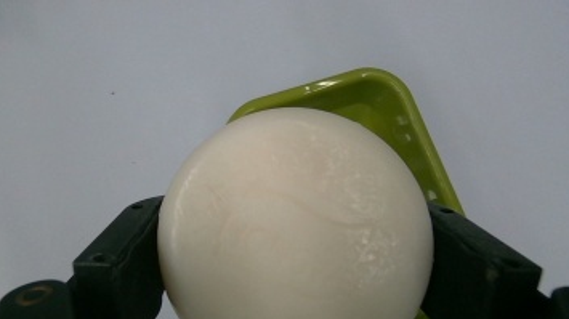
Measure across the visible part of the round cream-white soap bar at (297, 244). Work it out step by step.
Actual size ≈ 6.0 cm
Edges: (159, 244), (431, 244)
Size in pixels = 431 - 159 = 272 px
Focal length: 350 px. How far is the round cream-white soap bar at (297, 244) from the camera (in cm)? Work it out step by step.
Depth = focal length · actual size / size in pixels = 350 · 6.0 / 272 = 7.7 cm
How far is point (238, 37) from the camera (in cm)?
21.4
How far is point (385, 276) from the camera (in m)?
0.07
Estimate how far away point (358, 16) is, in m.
0.21
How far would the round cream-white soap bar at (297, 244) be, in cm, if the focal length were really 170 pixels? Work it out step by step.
Depth = focal length · actual size / size in pixels = 170 · 6.0 / 272 = 3.8 cm
